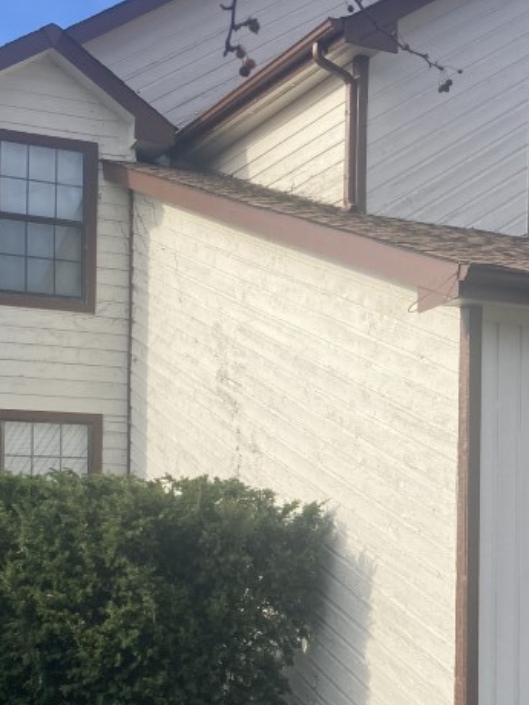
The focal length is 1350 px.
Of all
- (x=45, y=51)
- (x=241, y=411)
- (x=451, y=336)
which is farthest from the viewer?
(x=45, y=51)

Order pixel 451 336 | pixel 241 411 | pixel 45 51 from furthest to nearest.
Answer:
pixel 45 51 → pixel 241 411 → pixel 451 336

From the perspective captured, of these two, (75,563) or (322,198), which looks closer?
(75,563)

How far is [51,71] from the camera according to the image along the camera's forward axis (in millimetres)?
13574

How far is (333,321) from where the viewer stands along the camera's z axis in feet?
32.0

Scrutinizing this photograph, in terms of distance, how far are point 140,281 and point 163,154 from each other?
63.7 inches

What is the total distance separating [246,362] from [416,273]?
2.89m

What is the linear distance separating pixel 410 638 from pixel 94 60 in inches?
288

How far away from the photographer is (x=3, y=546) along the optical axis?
31.6ft

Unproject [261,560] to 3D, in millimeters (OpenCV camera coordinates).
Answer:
(-23, 1437, 9286)

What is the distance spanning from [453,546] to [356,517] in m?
1.28

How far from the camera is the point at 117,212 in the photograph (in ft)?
45.1

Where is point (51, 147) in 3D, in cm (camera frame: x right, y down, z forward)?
(-206, -197, 1353)

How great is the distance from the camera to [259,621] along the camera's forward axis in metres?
9.29

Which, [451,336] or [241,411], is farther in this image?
[241,411]

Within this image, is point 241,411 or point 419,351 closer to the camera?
point 419,351

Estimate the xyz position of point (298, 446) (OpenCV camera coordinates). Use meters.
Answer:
(0.25, 0.71, 10.15)

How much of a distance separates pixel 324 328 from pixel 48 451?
4.41 m

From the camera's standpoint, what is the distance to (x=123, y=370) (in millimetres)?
13597

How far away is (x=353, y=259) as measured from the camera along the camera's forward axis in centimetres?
930

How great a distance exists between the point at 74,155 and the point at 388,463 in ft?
19.7

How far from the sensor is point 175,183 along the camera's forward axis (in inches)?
487

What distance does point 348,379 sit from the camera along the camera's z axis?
9.53 metres
